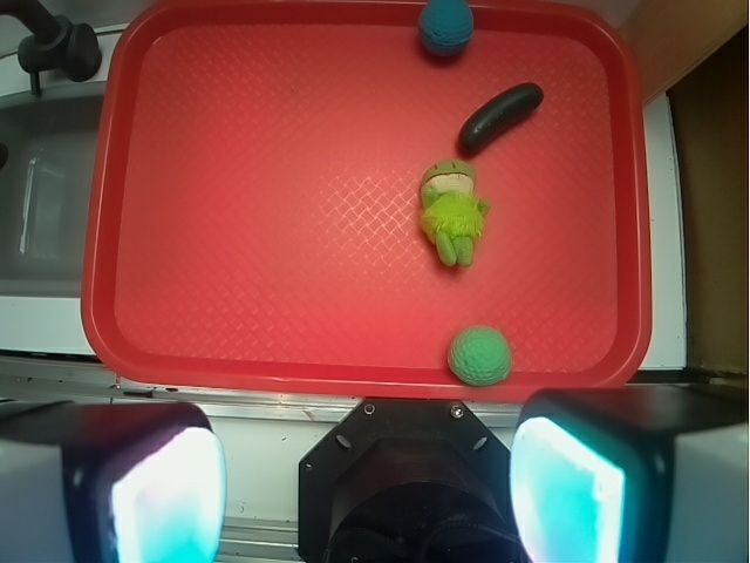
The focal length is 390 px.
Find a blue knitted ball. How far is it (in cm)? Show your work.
Location: (447, 25)
Edge pixels: (420, 28), (472, 28)
Apparent size = 472 − 420 = 52 px
True size ≈ 3.9 cm
Distance = focal length × true size / apparent size = 390 × 3.9 / 52 = 29.2 cm
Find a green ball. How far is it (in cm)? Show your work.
Location: (478, 353)
Edge pixels: (449, 356), (511, 356)
Apparent size = 511 − 449 = 62 px
True size ≈ 4.0 cm
Distance = focal length × true size / apparent size = 390 × 4.0 / 62 = 25.2 cm
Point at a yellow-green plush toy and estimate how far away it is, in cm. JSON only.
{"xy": [451, 218], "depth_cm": 25.3}
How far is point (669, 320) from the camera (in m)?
0.284
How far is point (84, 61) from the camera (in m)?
0.301
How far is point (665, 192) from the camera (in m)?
0.291
